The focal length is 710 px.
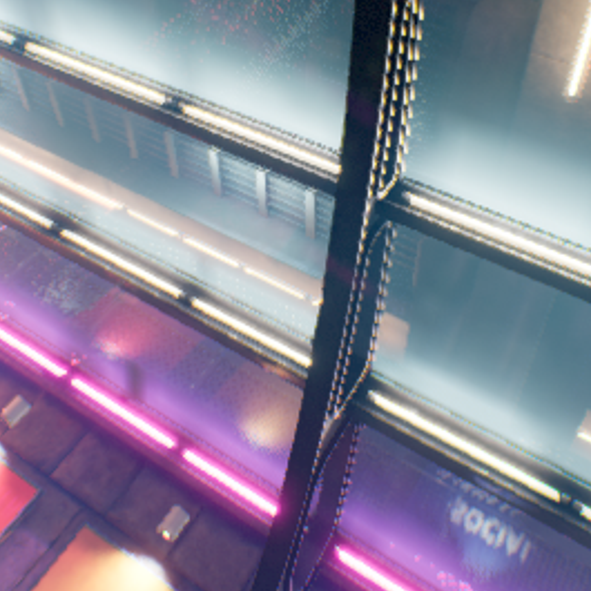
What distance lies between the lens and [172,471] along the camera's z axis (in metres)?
12.1

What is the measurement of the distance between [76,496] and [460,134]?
30.2ft

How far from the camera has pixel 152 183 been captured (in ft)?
76.1

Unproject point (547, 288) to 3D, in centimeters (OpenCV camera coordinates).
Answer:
(484, -24, 1395)

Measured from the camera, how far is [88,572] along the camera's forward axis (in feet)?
37.0

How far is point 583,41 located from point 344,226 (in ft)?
20.2

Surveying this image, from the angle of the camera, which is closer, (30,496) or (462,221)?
(462,221)

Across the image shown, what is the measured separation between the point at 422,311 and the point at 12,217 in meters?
10.5

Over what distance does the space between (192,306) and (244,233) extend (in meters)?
12.7

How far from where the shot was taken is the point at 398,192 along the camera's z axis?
643cm

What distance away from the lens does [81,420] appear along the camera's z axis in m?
12.8

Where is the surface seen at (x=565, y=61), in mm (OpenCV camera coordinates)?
(4070, -3555, 10302)

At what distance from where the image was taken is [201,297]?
9355 mm

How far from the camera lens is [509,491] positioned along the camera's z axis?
772cm

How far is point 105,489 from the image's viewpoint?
12095 mm

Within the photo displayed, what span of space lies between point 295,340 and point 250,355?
57 cm

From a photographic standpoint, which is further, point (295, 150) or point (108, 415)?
point (108, 415)

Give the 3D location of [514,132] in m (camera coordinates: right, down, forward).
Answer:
(3.68, -2.79, 11.73)

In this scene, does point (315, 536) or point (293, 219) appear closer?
point (315, 536)

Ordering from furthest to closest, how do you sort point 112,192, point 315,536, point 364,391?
point 112,192 → point 315,536 → point 364,391

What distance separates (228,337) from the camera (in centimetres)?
890

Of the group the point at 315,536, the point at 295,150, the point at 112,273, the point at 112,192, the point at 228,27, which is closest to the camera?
the point at 295,150

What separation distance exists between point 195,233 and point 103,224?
328 inches
